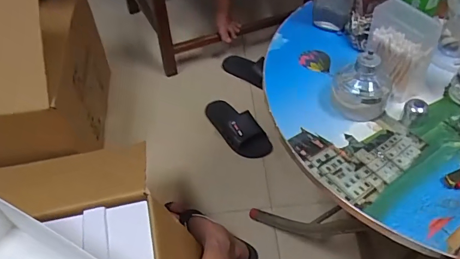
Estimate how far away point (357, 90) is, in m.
0.461
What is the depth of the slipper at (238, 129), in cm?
110.8
